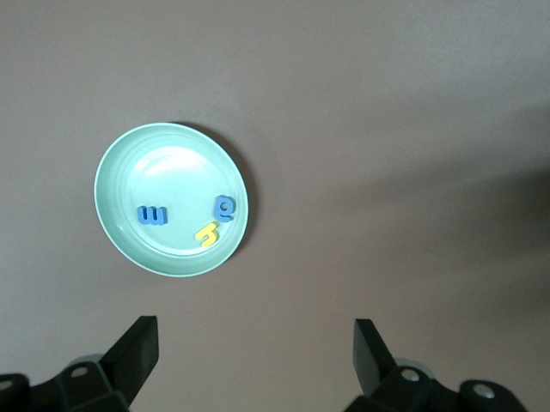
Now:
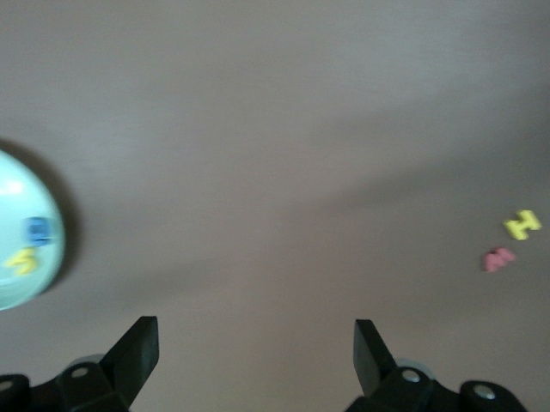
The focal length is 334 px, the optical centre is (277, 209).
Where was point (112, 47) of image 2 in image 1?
[312, 41]
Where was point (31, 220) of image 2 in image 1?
[222, 198]
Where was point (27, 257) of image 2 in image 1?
[212, 230]
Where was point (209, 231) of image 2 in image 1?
[379, 217]
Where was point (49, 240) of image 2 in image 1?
[233, 217]
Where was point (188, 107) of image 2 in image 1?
[377, 98]
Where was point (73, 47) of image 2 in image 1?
[277, 42]
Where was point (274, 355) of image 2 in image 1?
[424, 342]
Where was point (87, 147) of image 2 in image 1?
[277, 134]
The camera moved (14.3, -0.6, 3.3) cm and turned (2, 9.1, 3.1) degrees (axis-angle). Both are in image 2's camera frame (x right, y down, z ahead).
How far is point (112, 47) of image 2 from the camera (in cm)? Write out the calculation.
In image 1: (312, 41)
Lens distortion: small
Without the rotation = (312, 41) rotated by (-2, -9.1, -3.1) degrees = (250, 55)
Disparity in x = 250 - 112 = 138 px
Pixels from centre = 250 - 277 = -27 px
Depth = (focal length * move right - pixels from centre * move ahead) / disparity = (334 * 14.3 - (-27) * 3.3) / 138 = (4776.2 - (-89.1)) / 138 = 4865.3 / 138 = 35.3 cm
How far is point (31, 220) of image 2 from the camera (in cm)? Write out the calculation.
In image 1: (222, 198)
Lens distortion: small
Without the rotation = (222, 198) rotated by (-2, -9.1, -3.1) degrees = (165, 214)
Disparity in x = 165 - 31 = 134 px
Pixels from centre = 165 - 277 = -112 px
Depth = (focal length * move right - pixels from centre * move ahead) / disparity = (334 * 14.3 - (-112) * 3.3) / 134 = (4776.2 - (-369.6)) / 134 = 5145.8 / 134 = 38.4 cm
